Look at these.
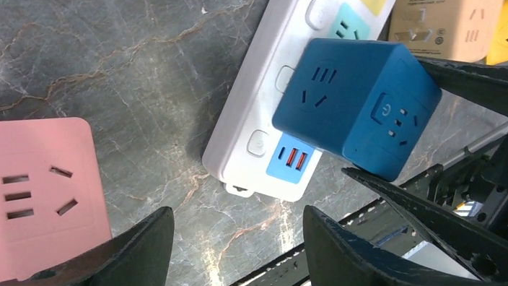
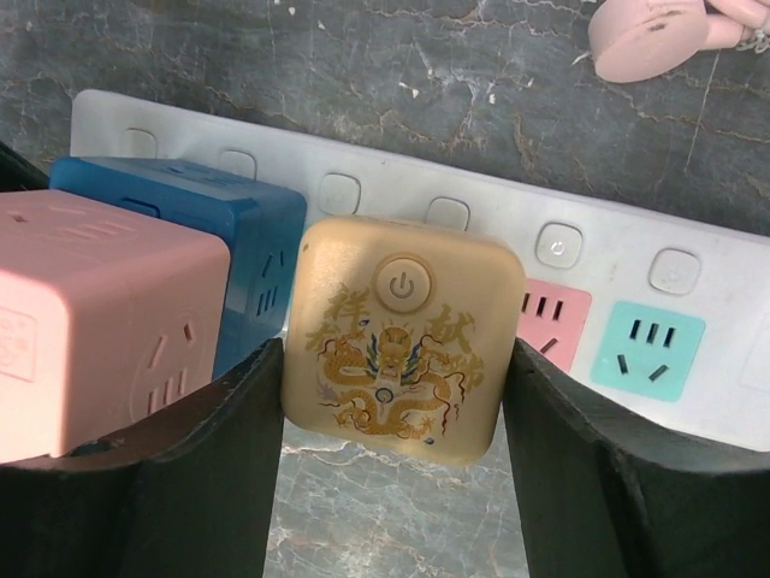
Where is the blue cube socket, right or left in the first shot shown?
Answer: right
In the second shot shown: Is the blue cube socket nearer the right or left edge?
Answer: left
